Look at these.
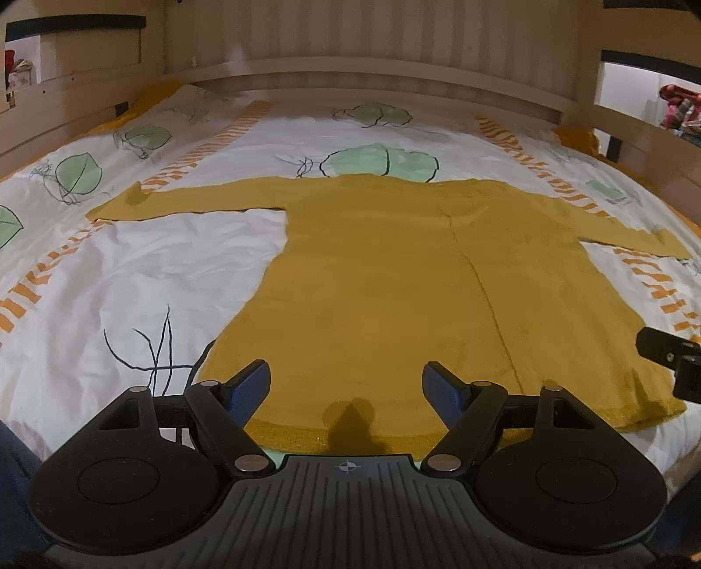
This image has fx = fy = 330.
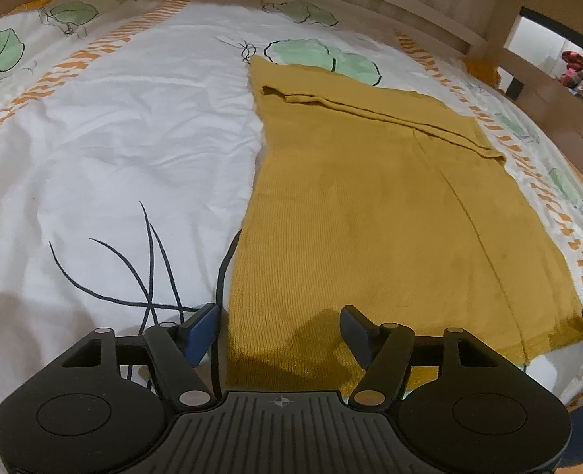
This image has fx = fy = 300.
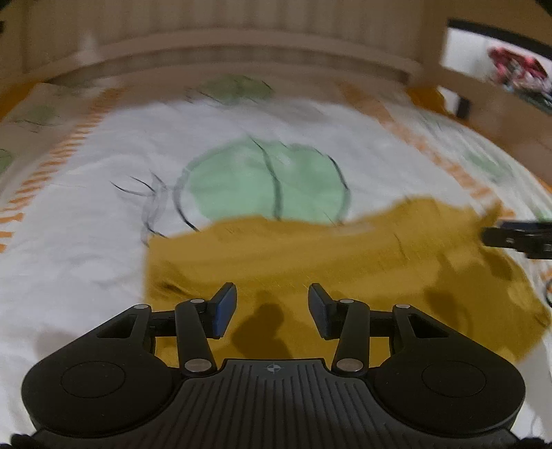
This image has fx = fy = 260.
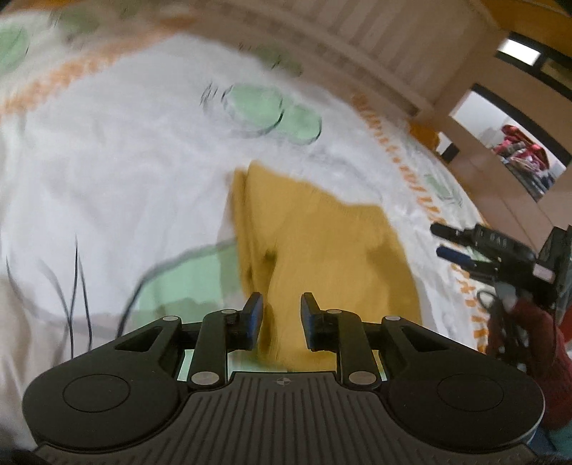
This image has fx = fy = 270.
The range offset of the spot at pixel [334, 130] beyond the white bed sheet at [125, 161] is 38.0 cm.
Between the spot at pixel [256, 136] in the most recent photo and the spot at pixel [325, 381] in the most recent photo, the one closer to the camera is the spot at pixel [325, 381] in the most recent photo.
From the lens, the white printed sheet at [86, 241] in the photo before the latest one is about 24.4 cm away.
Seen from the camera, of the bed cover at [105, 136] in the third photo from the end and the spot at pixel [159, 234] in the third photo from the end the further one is the bed cover at [105, 136] in the third photo from the end.
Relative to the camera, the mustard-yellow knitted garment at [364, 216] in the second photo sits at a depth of 22.1 cm.
